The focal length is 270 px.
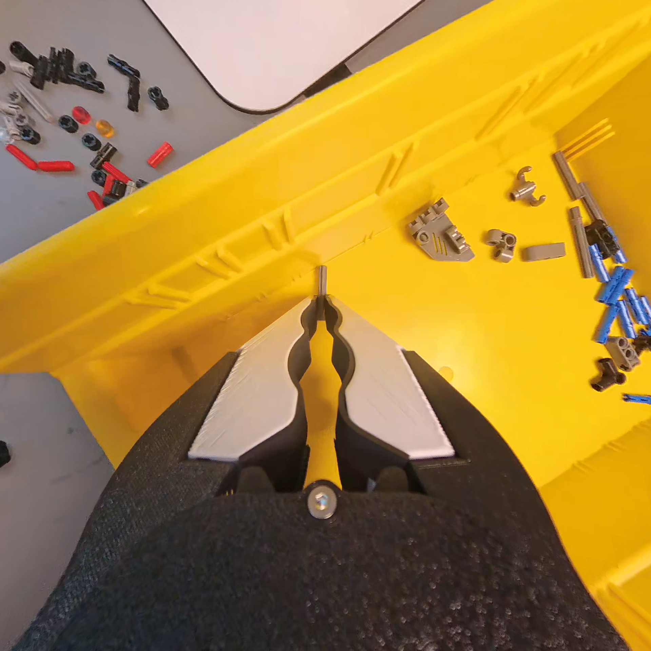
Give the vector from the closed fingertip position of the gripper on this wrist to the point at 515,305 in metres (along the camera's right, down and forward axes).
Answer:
(0.114, 0.002, 0.011)

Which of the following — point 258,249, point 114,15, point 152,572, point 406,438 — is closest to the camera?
point 152,572

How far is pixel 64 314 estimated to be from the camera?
0.240ft

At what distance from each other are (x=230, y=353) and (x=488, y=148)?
0.141 m

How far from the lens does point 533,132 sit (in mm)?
137

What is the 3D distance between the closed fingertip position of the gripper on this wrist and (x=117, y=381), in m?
0.102

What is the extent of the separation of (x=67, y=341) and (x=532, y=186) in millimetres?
225

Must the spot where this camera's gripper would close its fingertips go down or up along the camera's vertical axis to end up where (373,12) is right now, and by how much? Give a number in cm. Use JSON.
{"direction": "up", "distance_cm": 16.5}

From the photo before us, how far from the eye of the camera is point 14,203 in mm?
151

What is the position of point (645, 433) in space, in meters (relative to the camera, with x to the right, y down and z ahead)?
(0.193, 0.065, 0.164)

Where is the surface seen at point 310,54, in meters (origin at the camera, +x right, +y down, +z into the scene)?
(-0.009, -0.154, 0.155)

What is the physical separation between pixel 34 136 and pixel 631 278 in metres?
0.351

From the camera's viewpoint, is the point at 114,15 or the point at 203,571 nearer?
the point at 203,571

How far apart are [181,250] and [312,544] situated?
0.074 meters

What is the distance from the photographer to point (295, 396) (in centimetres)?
7.8

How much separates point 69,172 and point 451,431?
0.224 m

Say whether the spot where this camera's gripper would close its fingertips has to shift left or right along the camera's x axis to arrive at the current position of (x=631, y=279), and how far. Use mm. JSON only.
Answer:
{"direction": "right", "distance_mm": 187}

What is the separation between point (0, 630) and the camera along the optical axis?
0.500 feet

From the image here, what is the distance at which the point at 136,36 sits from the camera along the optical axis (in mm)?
153

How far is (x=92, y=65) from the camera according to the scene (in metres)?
0.152

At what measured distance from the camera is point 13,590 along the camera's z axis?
0.153m

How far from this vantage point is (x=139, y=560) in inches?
1.74

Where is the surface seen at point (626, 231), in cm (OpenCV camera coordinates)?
(17.5, -5.4, 15.8)

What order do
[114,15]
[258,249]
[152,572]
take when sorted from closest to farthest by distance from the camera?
1. [152,572]
2. [258,249]
3. [114,15]

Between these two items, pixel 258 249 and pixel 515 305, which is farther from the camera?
pixel 515 305

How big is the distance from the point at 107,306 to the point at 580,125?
9.44 inches

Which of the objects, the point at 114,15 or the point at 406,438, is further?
the point at 114,15
